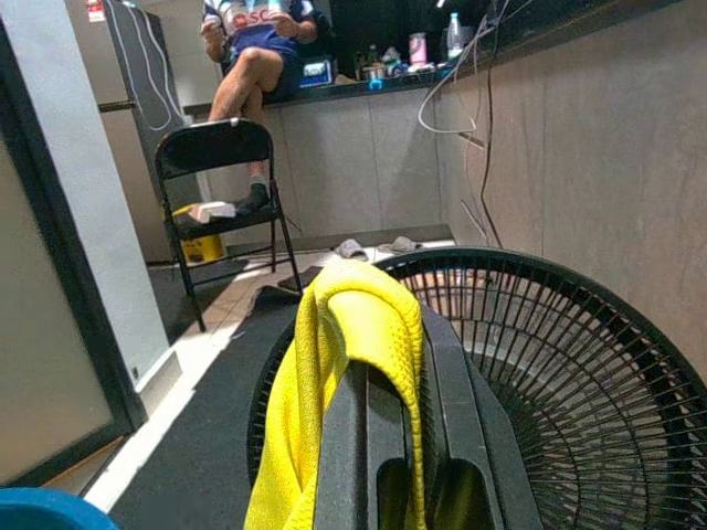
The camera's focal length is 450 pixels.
Input: So how far away from us is the surface at (509, 510) in this picture?
(A) 0.064m (B) 0.126m
Output: A
Input: Do you think the surface at (589, 339) or the surface at (357, 322) is closer to the camera?
(A) the surface at (589, 339) (B) the surface at (357, 322)
Output: B
Input: Next, the distance between the surface at (676, 57) and the surface at (557, 244).
(A) 0.350m (B) 0.225m
Output: A
Input: Work out how far the surface at (676, 57) is from the camera's viewpoint.
(A) 0.754m (B) 0.361m
Output: B
Input: From this vantage point, how far off is the surface at (482, 457)?
(A) 0.099m (B) 0.066m
Output: B
